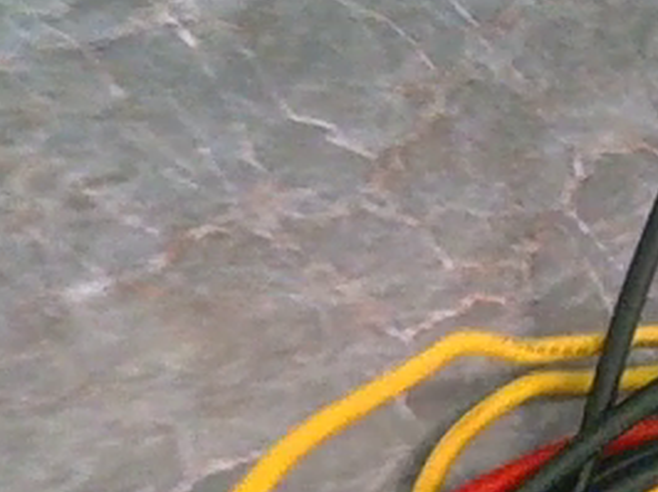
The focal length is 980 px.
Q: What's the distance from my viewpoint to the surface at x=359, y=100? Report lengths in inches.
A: Roughly 5.2 in.
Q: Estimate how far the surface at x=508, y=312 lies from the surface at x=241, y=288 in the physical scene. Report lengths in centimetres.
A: It's about 3.5 cm.
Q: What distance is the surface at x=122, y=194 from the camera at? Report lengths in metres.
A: I'd estimate 0.120 m.
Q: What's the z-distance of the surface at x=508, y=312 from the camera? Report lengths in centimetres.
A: The camera is 12.7 cm from the surface at x=508, y=312.
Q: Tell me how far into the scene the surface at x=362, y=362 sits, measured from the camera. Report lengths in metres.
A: Looks like 0.120 m.
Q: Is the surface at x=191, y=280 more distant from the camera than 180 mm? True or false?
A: false
